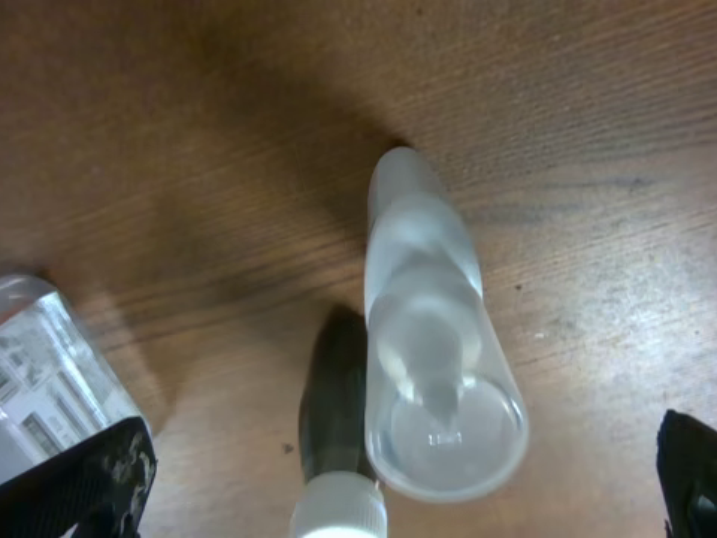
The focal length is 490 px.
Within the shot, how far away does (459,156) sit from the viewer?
0.669ft

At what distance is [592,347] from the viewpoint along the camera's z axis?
0.24 metres

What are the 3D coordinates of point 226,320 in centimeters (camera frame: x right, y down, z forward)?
(-6.4, 2.5, 24.0)

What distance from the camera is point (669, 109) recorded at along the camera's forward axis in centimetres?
19.2

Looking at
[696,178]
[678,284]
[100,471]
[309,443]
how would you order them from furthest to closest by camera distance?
[678,284] > [696,178] > [309,443] > [100,471]

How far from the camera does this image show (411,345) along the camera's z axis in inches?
3.91

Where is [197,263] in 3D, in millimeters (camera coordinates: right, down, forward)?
(-74, -2, 229)

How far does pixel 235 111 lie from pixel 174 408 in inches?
6.26

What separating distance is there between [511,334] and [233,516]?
0.20 metres

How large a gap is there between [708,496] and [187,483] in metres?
0.28

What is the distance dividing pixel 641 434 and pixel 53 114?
0.33 meters

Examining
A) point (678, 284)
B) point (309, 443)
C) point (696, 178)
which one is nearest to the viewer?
point (309, 443)

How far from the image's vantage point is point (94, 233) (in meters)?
0.23

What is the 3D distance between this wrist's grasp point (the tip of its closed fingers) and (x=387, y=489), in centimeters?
21.0

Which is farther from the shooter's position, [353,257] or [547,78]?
[353,257]

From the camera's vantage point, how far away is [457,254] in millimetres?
121

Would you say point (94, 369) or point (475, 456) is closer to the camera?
point (475, 456)

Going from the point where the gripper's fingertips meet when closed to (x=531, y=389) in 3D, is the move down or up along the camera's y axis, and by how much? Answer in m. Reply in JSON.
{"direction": "down", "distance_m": 0.029}

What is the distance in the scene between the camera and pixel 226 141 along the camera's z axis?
0.676ft

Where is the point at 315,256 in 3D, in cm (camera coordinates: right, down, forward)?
(-1.9, -0.6, 22.5)

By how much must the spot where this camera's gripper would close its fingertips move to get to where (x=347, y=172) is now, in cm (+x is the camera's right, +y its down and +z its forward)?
(-1.0, -7.6, 11.4)

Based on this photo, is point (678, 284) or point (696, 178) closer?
point (696, 178)

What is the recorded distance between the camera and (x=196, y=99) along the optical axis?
0.655 ft

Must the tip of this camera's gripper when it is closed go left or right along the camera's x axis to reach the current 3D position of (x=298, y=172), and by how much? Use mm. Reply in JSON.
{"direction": "left", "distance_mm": 31}

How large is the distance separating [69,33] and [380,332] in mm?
177

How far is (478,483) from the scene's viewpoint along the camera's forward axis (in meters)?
0.09

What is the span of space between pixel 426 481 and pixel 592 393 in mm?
199
